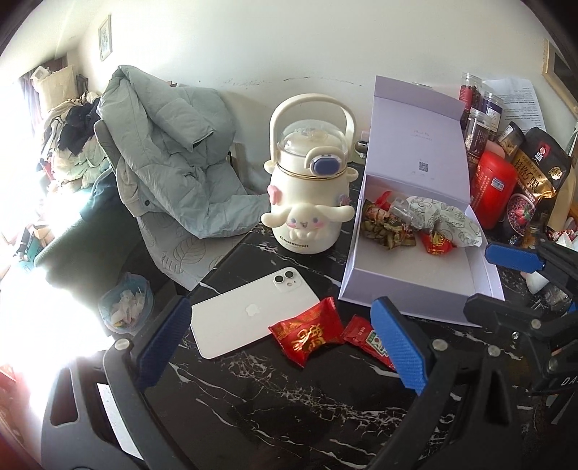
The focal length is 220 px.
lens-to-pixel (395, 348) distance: 8 centimetres
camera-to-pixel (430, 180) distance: 34 centimetres
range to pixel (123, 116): 47 centimetres
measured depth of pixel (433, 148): 35 centimetres
